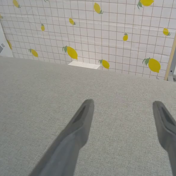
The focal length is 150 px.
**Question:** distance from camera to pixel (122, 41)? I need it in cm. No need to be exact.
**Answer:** Around 91 centimetres.

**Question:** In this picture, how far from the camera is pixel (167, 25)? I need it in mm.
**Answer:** Around 751 millimetres.

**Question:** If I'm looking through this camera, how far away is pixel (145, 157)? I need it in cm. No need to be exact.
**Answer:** Around 22 centimetres.

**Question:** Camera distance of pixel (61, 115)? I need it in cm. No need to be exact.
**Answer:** Around 32 centimetres.

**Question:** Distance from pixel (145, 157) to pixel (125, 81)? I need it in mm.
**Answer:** Around 243 millimetres.

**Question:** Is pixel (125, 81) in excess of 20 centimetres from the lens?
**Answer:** Yes.

